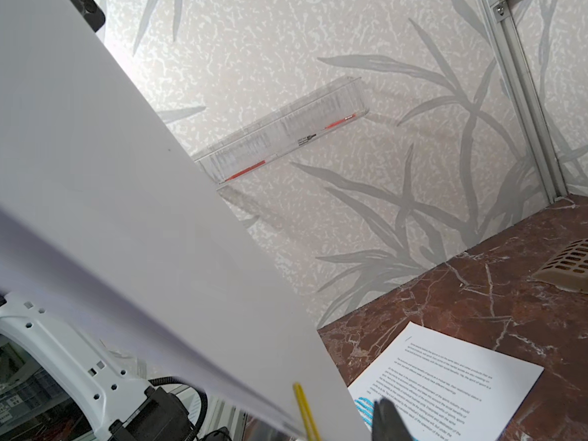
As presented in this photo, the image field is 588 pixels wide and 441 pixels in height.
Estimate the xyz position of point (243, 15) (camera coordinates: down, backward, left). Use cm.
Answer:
(-36.4, -65.5, 9.2)

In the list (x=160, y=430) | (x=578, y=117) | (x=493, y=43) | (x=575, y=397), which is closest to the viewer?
(x=575, y=397)

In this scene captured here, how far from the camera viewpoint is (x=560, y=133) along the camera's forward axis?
23.49 inches

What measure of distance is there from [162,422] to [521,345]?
453 mm

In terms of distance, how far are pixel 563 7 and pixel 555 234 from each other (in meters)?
0.34

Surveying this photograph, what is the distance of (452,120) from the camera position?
665 millimetres

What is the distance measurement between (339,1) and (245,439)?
0.73 metres

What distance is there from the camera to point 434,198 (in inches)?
27.53

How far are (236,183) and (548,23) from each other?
62.5 centimetres

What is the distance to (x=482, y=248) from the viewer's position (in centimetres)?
61.8

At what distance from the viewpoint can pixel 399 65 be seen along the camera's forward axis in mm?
652

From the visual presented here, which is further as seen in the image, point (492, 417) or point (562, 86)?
point (562, 86)

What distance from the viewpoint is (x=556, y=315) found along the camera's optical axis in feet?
1.30

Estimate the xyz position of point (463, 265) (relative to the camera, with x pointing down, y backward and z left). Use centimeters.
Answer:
(8.0, -60.6, -32.1)

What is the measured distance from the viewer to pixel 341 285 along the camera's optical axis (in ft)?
2.46

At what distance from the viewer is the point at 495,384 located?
364 mm

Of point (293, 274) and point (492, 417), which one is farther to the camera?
point (293, 274)

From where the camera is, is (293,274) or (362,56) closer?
(362,56)

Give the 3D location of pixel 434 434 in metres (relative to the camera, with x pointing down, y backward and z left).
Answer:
(0.220, -0.356, -0.155)

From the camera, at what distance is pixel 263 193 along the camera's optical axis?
72.0cm

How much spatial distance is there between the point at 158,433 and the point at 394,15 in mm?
738

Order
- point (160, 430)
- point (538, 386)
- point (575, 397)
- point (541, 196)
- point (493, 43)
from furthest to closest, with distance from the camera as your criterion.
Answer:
point (541, 196), point (493, 43), point (160, 430), point (538, 386), point (575, 397)

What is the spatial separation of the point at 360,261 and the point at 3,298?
573mm
